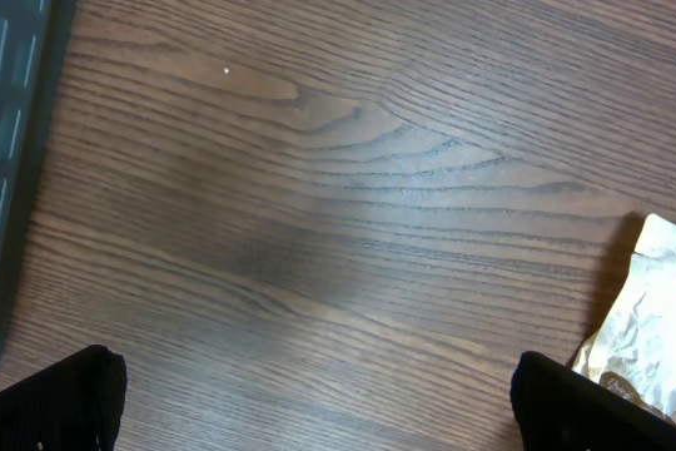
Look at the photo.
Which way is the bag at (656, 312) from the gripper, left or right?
Right.
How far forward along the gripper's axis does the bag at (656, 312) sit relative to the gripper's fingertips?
Looks like 12.6 centimeters.
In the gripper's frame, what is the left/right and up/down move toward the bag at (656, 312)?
You'd move 20.8 centimeters right and 8.2 centimeters down.
